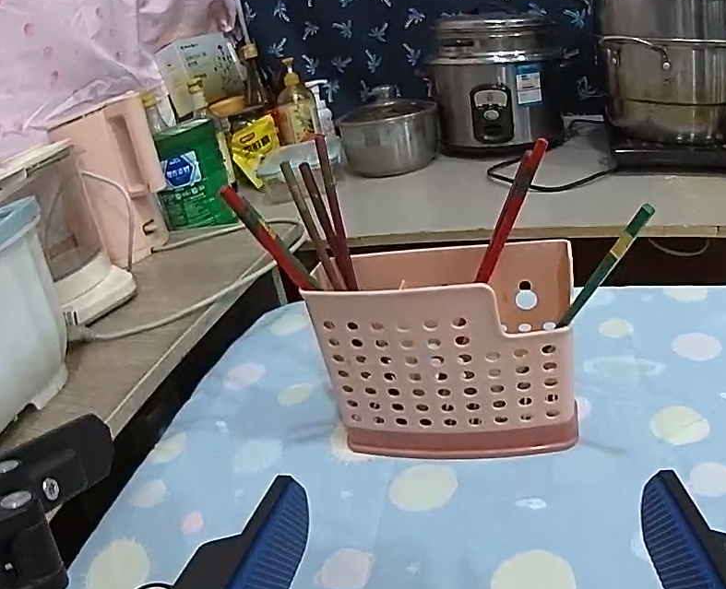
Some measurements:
(1) How far is the spot at pixel 387,214 from where the picture was taken?
(A) 1766mm (B) 1220mm (C) 843mm
Solution: (C)
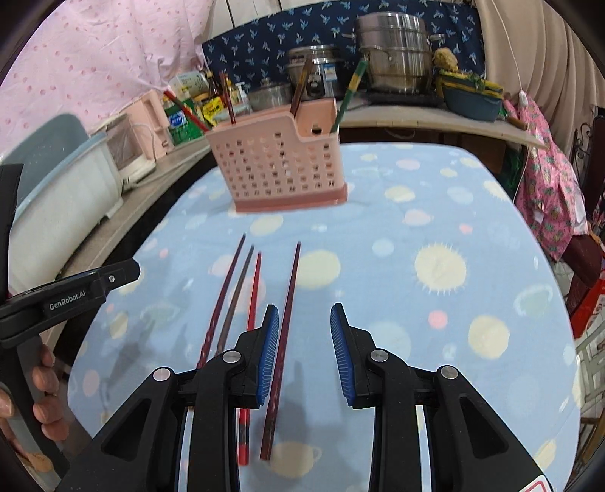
(2) How far is the spot at pixel 332,132 from where the picture was taken?
(A) 159mm (B) 266mm (C) 95mm
Solution: (B)
